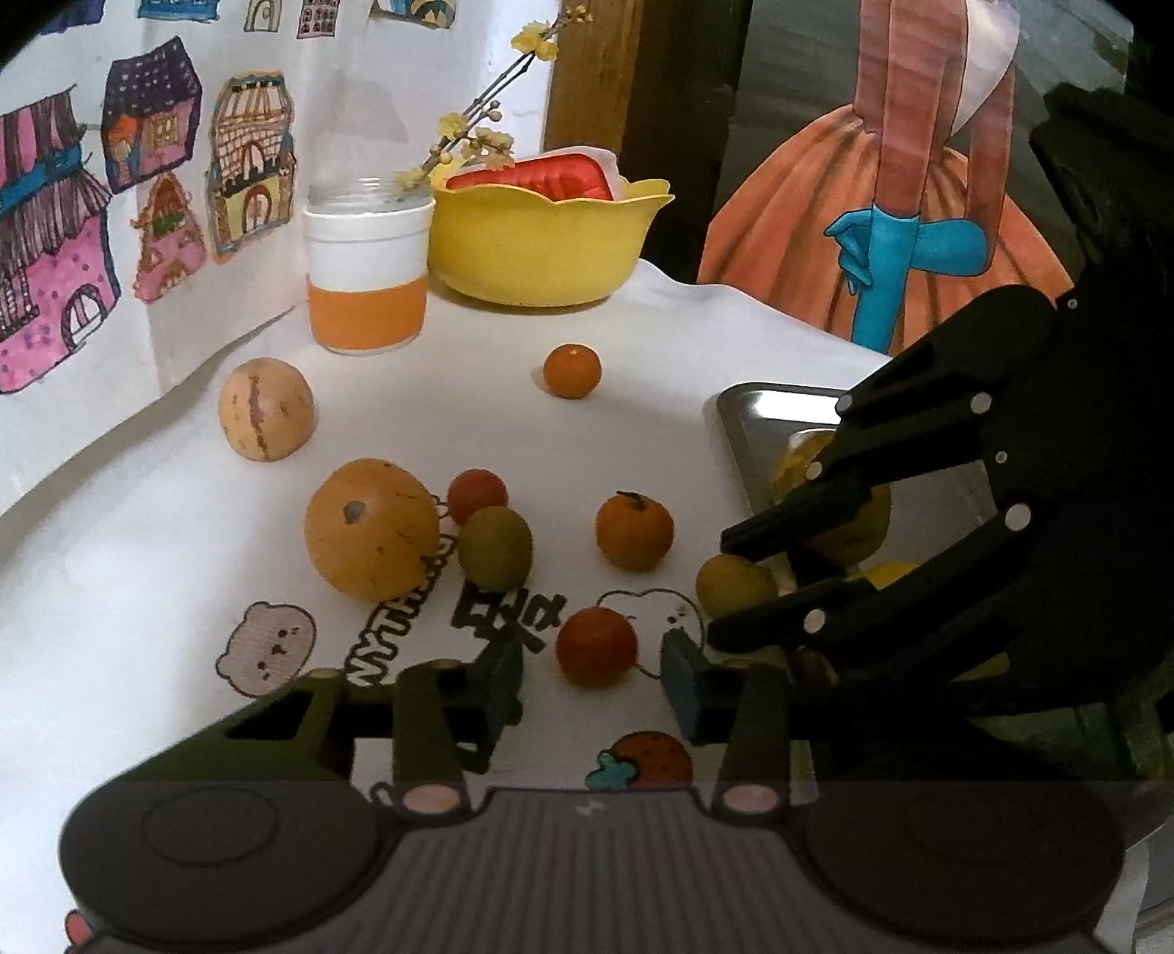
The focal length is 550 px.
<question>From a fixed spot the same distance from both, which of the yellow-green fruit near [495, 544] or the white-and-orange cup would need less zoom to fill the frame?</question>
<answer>the white-and-orange cup</answer>
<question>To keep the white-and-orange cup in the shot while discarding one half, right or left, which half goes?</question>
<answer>right</answer>
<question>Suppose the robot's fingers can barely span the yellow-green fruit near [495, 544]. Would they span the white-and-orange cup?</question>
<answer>no</answer>
